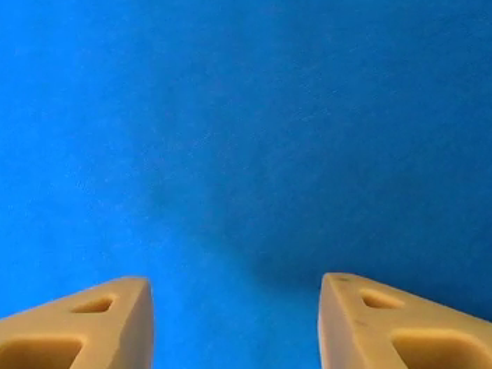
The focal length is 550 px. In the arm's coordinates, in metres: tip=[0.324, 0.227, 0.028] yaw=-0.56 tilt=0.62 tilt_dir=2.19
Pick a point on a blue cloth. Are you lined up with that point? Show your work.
Blue cloth: at (227, 35)
Going straight down, the gripper lands at: (271, 273)
Error right in the image ≈ -0.008 m
Error up in the image ≈ 0.043 m
Image right, in the arm's axes = (cos(yaw), sin(yaw)) = (cos(-0.56), sin(-0.56)) = (0.847, -0.531)
Image up, in the arm's axes = (-sin(yaw), cos(yaw)) = (0.531, 0.847)
Move = error right × image right + error up × image up = -0.008 × (0.847, -0.531) + 0.043 × (0.531, 0.847) = (0.016, 0.041) m
Goal = tip + move = (0.324, 0.227) + (0.016, 0.041) = (0.340, 0.268) m
Length of the move = √(0.016² + 0.041²) = 0.044 m
Lined up (within 0.02 m)? 0.044 ≥ 0.02, so no
